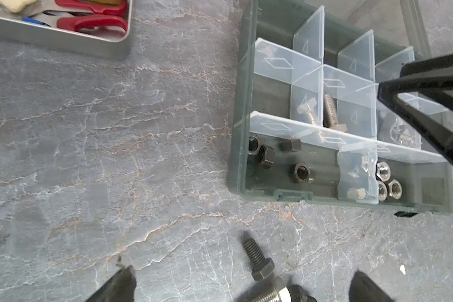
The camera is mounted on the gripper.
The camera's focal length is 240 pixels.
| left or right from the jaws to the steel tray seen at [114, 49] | Left |
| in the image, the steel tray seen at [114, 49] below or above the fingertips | Above |
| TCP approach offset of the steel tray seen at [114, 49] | 0.149 metres |
